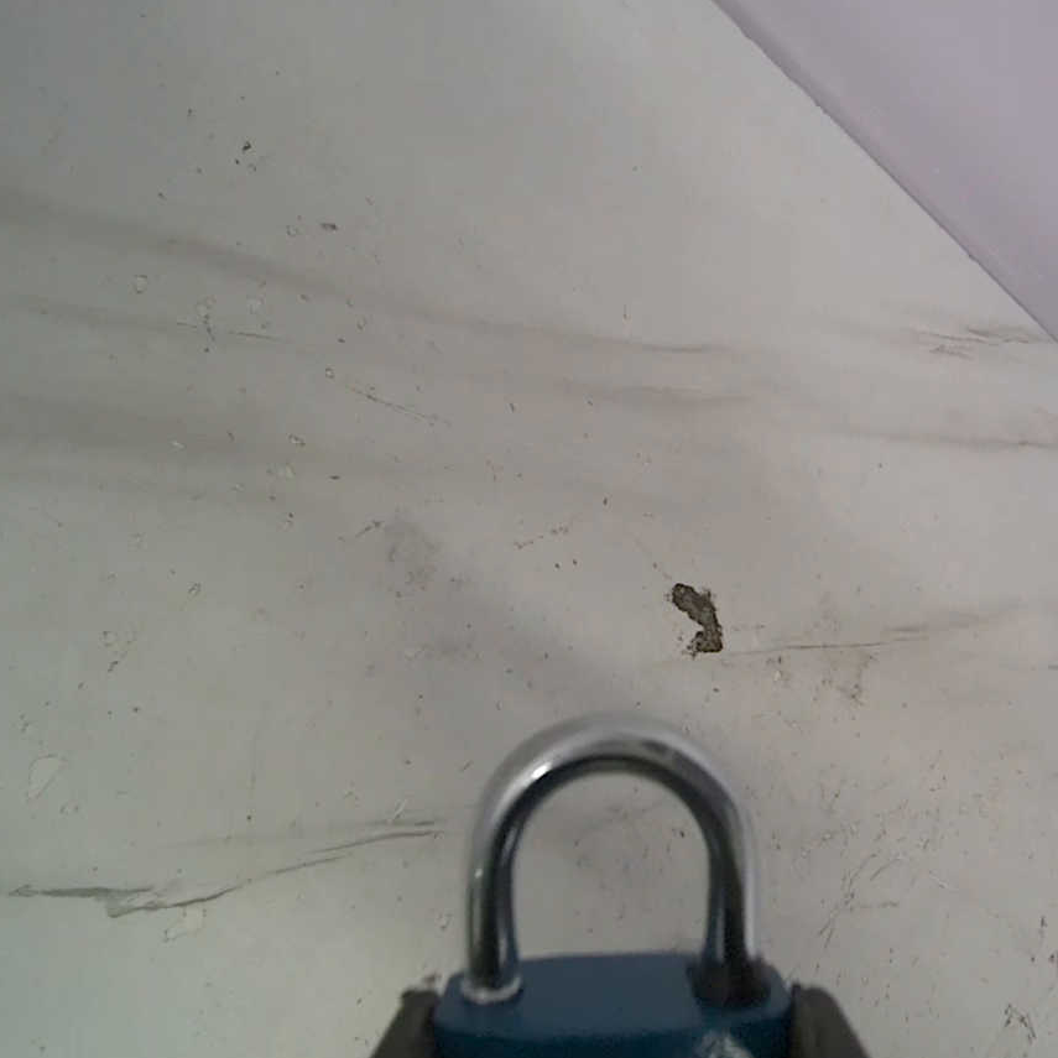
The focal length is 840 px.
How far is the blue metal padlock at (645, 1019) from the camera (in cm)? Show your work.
True size ≈ 3.5 cm
Edge pixels: (433, 1019), (790, 1019)
Apparent size = 790 − 433 = 357 px
Distance = focal length × true size / apparent size = 840 × 3.5 / 357 = 8.2 cm
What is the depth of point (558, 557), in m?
0.321
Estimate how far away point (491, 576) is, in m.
0.307
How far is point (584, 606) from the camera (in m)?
0.323
